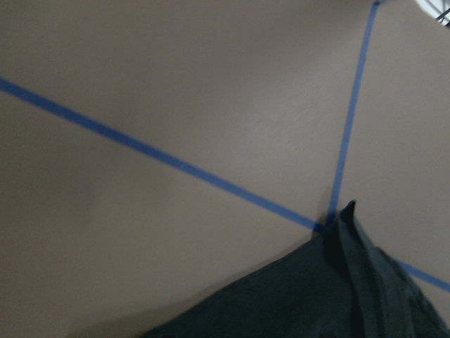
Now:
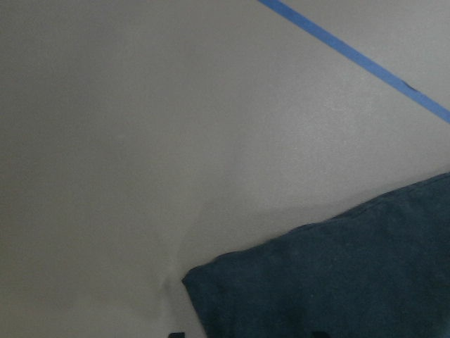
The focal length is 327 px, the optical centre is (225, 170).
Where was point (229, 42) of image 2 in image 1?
[89, 185]
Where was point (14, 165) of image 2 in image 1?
out of view
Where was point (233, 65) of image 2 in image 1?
[92, 204]
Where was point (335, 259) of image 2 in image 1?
out of view
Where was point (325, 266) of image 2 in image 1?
out of view
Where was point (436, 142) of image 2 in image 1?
[267, 238]
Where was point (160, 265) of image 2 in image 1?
out of view
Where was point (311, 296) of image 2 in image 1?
out of view
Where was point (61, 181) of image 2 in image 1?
out of view
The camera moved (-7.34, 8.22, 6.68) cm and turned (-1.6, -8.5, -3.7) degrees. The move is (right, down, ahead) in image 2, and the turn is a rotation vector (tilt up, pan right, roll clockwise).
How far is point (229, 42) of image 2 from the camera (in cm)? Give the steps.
Same point in image 1: (89, 185)
Lens distortion: small
Without the rotation = (89, 185) rotated by (1.6, 8.5, 3.7) degrees = (143, 168)
Shift in y = 168 - 42 = 126 px
Pixels from centre = 168 - 170 = -2 px
Depth = (focal length · move down - pixels from centre · move ahead) / shift = (327 · 8.22 - (-2) · 6.68) / 126 = (2687.94 - (-13.36)) / 126 = 2701.3 / 126 = 21.4 cm
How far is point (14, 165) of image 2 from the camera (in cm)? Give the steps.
Same point in image 1: out of view, so can't triangulate
Depth ≈ 17.1 cm
